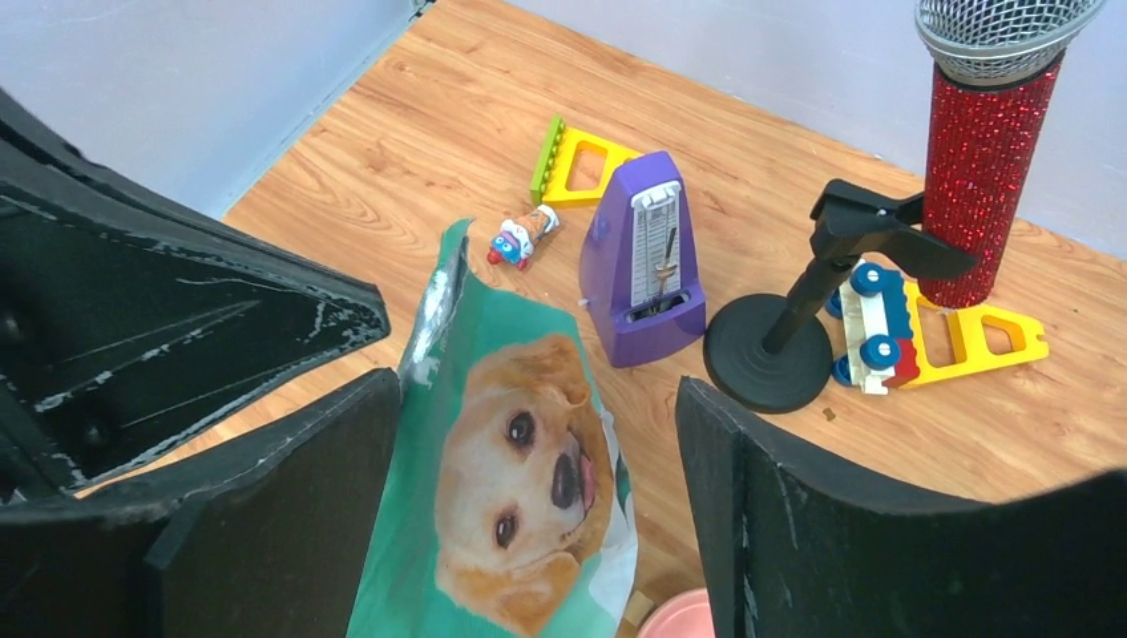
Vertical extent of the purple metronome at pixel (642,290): 19.8 cm.
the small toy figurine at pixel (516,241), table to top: 3.7 cm.
